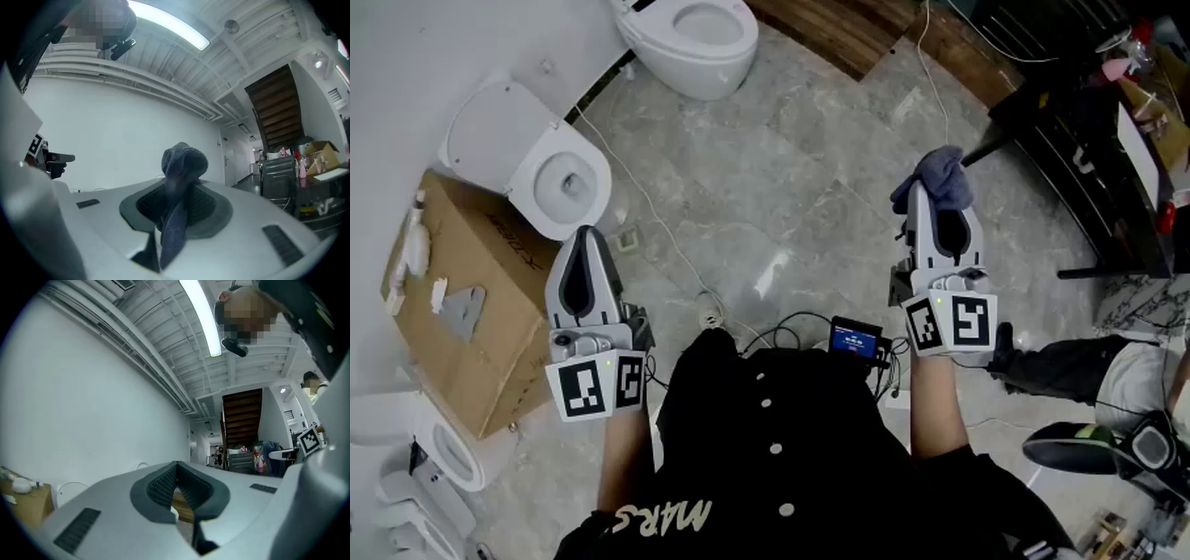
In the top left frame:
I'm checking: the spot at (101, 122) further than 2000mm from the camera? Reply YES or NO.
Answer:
NO
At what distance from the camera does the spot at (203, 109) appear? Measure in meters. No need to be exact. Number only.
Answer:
2.01
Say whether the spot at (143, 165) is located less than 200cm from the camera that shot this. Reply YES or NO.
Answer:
YES
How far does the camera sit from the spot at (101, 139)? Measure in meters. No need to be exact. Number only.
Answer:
1.00
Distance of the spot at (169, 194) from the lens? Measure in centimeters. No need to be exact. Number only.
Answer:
9
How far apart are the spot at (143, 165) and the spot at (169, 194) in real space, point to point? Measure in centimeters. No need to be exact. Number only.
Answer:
131
